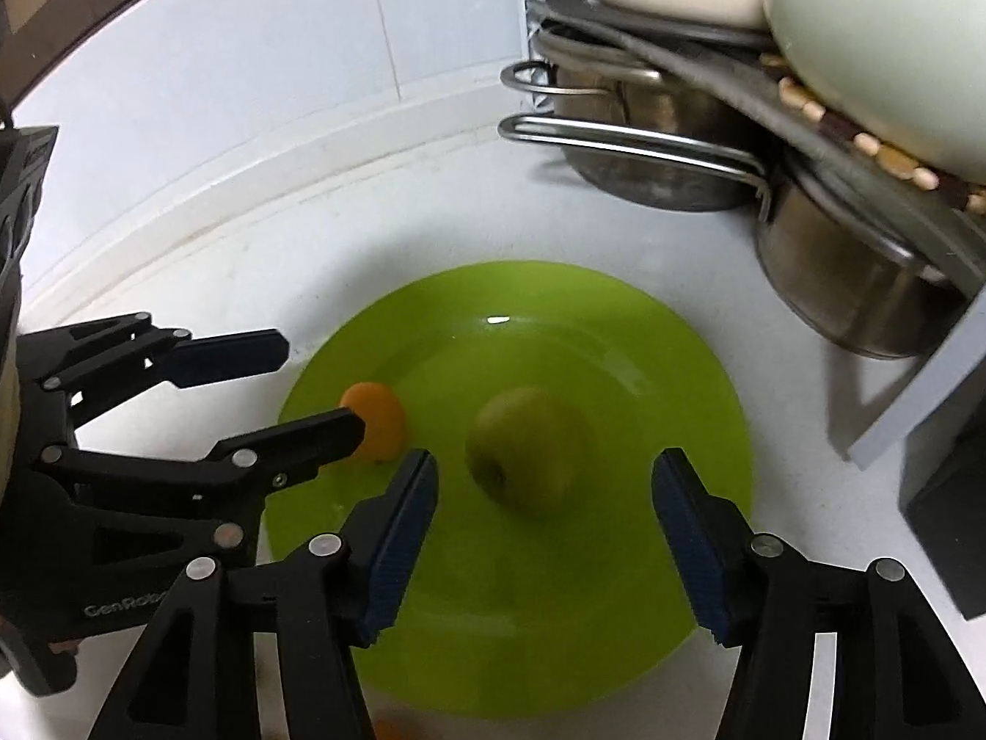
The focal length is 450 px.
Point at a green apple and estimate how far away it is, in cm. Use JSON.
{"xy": [528, 451], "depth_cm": 16.9}
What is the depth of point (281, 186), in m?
0.362
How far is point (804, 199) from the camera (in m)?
0.200
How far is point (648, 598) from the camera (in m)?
0.146
